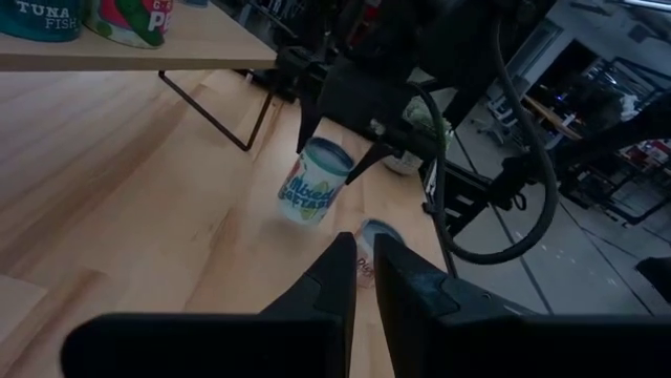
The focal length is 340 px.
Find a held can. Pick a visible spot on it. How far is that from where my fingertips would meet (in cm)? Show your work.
Where the fingertips would meet: at (369, 251), depth ≈ 11.0 cm
Held can: at (311, 182), depth ≈ 36.6 cm
Forward = object depth - fingertip depth = 36.6 - 11.0 = 25.6 cm
Right of the fingertips ≈ -3.8 cm
Down from the fingertips ≈ -2.9 cm
Straight-line distance = sqrt(forward^2 + right^2 + down^2) = sqrt(25.6^2 + (-3.8)^2 + (-2.9)^2) = 26.0 cm
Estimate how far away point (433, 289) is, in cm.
6.8
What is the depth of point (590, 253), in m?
3.415
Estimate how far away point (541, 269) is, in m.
2.592
